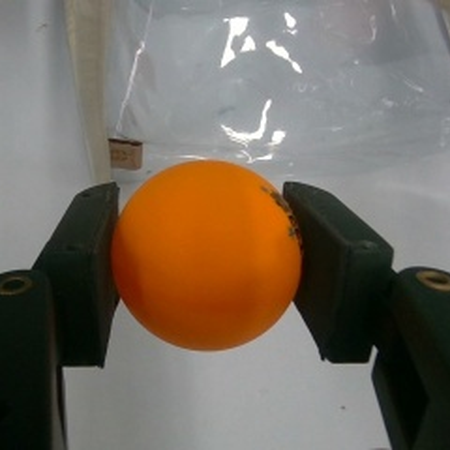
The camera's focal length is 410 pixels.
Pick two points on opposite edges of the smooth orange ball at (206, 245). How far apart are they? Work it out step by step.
Physical size ~ 4.2 cm
Edges: (206, 162), (206, 349)
Apparent size = 349 - 162 = 187 px
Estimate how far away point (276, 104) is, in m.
0.264
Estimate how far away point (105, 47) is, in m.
0.137
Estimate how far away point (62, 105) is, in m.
0.272
